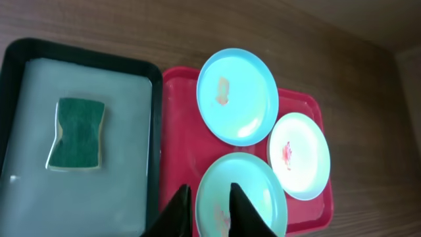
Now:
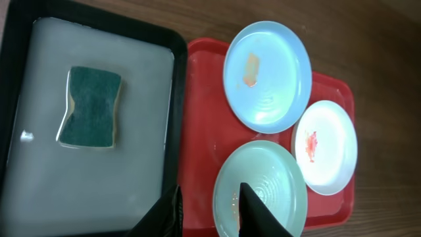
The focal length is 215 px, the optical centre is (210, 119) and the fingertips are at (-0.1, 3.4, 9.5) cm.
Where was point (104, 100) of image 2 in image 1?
[89, 125]
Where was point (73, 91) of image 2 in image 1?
[61, 119]
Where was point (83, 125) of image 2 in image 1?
[70, 149]
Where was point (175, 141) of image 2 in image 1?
[157, 158]
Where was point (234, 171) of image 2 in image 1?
[214, 183]
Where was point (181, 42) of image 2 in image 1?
[157, 71]
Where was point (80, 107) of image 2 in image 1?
[68, 133]
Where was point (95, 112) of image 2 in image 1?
[81, 136]
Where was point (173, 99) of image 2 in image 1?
[152, 121]
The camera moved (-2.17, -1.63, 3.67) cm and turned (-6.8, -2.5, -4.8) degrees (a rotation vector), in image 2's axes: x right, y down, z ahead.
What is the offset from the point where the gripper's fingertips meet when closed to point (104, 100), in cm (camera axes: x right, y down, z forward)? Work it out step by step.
Same point in image 1: (89, 125)
Lens distortion: small
Without the rotation = (89, 125) rotated by (6.8, 2.5, 4.8) degrees = (101, 90)
Disparity in y = 90 - 100 = -10 px
Pixels from centre = 90 - 119 = -29 px
Depth = (focal length × move down - pixels from centre × move ahead) / disparity = (215 × (-1.63) - (-29) × 3.67) / (-10) = (-350.45 - (-106.43)) / (-10) = -244.02 / (-10) = 24.4 cm
Right of the camera ≈ -12.2 cm
Down from the camera ≈ -2.2 cm
Offset = (right, down, depth) - fingertips = (-12.2, -2.2, 24.4) - (-0.1, 3.4, 9.5) = (-12.1, -5.6, 14.9) cm
Between the fingers? no
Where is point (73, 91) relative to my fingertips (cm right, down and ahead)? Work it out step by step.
Same point in image 1: (61, 119)
Lens distortion: small
Without the rotation = (61, 119) rotated by (6.8, 2.5, 4.8) degrees = (75, 82)
Disparity in y = 82 - 91 = -9 px, too small to triangulate
Estimated depth ≈ 23.5 cm
Right of the camera ≈ -15.2 cm
Down from the camera ≈ -3.1 cm
Offset = (right, down, depth) - fingertips = (-15.2, -3.1, 23.5) - (-0.1, 3.4, 9.5) = (-15.1, -6.5, 14.0) cm
Between the fingers? no
